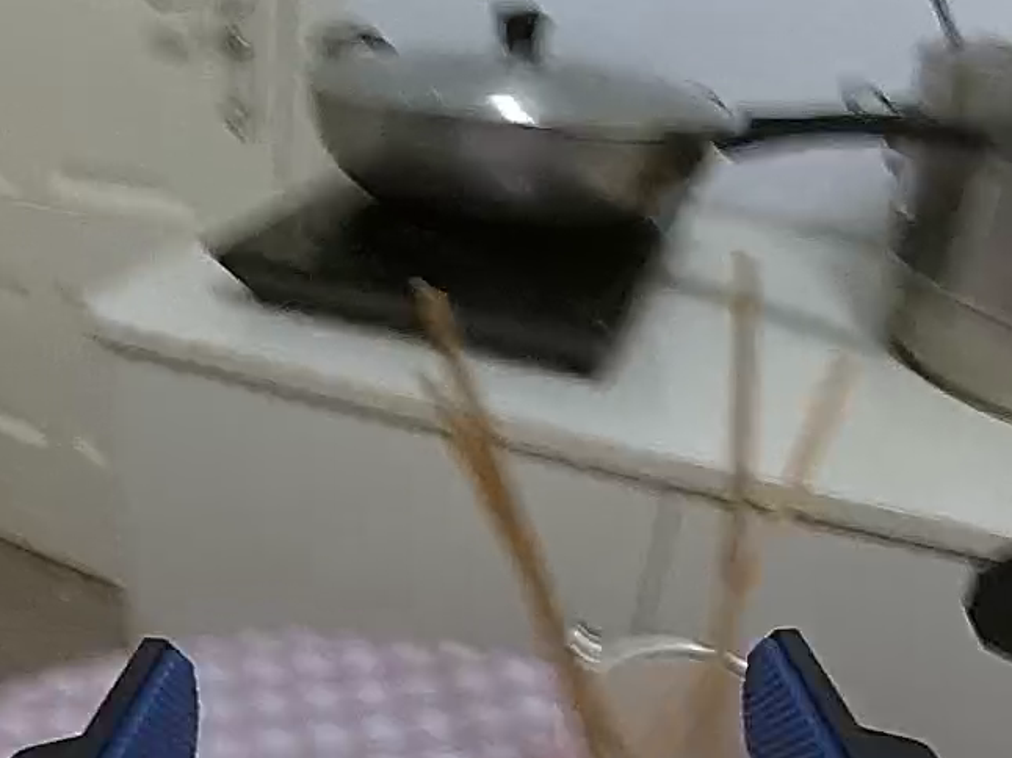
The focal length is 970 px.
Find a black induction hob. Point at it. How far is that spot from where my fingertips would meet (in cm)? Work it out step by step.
Where the fingertips would meet: pixel (467, 653), depth ≈ 13.1 cm
Black induction hob: pixel (538, 293), depth ≈ 60.6 cm
Forward = object depth - fingertip depth = 60.6 - 13.1 = 47.5 cm
Right of the fingertips ≈ 4.3 cm
Down from the fingertips ≈ -10.2 cm
Distance = √(forward² + right² + down²) = √(47.5² + 4.3² + (-10.2)²) = 48.8 cm
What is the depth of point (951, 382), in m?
0.611
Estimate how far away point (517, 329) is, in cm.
57.3
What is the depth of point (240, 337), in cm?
60.2
